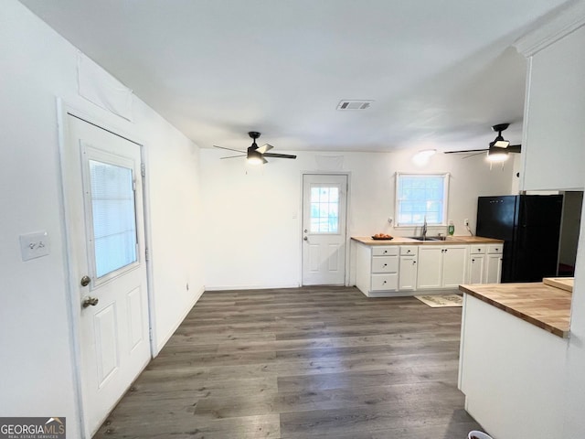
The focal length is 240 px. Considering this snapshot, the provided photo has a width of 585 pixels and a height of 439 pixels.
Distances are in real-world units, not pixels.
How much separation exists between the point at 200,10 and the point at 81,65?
36.8 inches

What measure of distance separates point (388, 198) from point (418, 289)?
1.68 meters

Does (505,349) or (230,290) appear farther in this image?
(230,290)

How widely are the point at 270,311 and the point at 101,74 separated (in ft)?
10.3

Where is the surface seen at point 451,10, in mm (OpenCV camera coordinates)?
(767, -1010, 1168)

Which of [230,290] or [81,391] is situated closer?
[81,391]

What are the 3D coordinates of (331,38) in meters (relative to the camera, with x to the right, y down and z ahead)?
(0.22, -1.03, 1.37)

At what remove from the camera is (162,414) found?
1.78 m

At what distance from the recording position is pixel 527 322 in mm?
1339

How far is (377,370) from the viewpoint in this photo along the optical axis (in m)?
2.26

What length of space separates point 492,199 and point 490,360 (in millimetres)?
3683

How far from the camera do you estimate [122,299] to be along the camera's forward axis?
195 cm

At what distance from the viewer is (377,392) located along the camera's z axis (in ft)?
6.52

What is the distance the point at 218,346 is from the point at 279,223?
2262mm

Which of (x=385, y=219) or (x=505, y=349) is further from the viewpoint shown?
(x=385, y=219)

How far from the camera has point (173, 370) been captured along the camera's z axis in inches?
88.6

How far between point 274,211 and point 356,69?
9.65 ft

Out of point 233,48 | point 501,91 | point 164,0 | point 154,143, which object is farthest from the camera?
point 154,143

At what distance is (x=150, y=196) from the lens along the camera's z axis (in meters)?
2.37

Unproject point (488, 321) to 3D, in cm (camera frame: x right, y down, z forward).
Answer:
(131, 68, 161)

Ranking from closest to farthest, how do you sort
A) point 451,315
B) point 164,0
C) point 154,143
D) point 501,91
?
point 164,0
point 501,91
point 154,143
point 451,315

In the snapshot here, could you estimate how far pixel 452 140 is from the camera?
3.64 meters

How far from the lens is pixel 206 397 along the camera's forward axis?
194 centimetres
